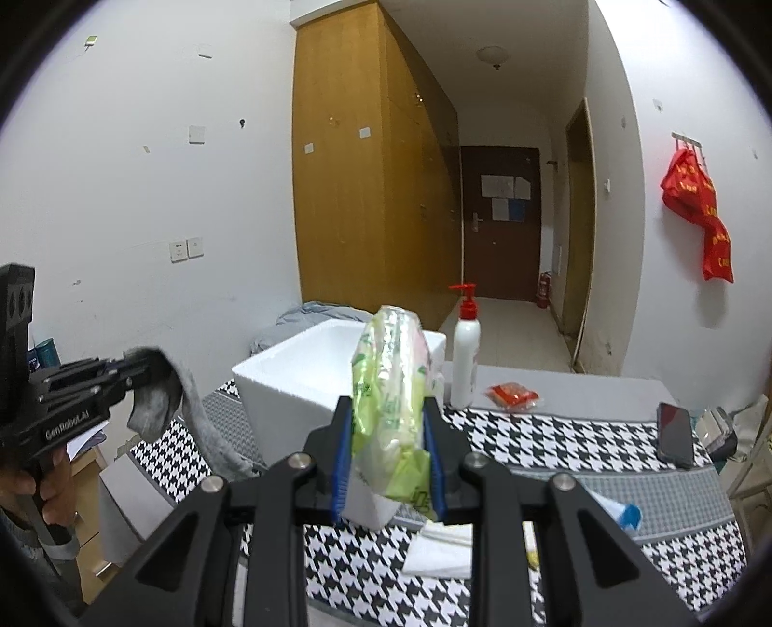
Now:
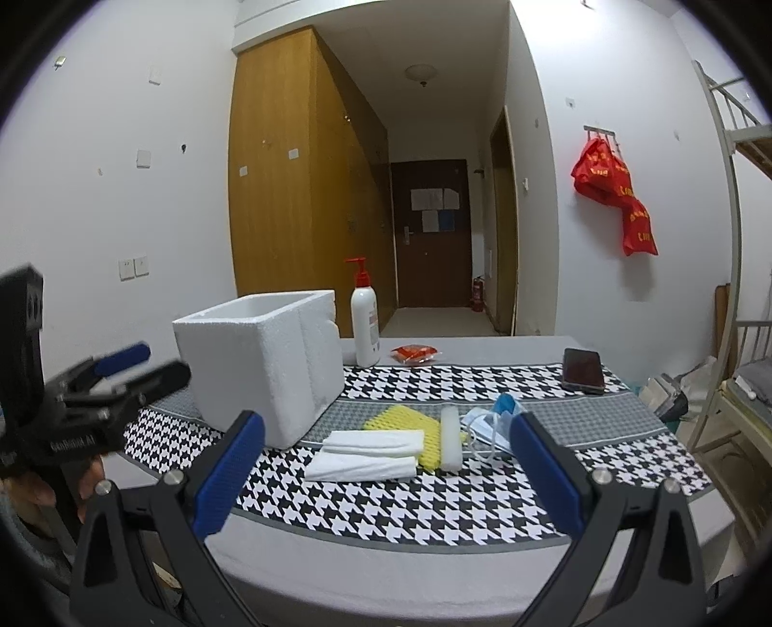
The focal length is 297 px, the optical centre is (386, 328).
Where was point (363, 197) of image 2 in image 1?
[434, 182]
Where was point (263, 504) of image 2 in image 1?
[354, 601]
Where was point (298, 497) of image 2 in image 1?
[395, 595]
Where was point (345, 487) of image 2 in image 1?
[447, 585]
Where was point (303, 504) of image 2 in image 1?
[400, 604]
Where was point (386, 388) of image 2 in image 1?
[486, 445]
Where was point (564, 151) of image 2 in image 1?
[653, 158]
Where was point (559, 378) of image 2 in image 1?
[655, 444]
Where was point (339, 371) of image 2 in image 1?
hidden
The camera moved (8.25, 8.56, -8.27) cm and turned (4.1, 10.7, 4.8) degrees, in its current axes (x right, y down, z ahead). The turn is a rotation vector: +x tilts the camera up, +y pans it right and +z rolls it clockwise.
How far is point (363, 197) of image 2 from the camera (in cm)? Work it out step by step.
In image 1: (434, 182)
Lens distortion: too large to triangulate
Estimated depth ~ 246.3 cm
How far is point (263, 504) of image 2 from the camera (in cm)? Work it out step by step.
In image 1: (354, 601)
Lens distortion: too large to triangulate
Estimated depth ~ 23.7 cm
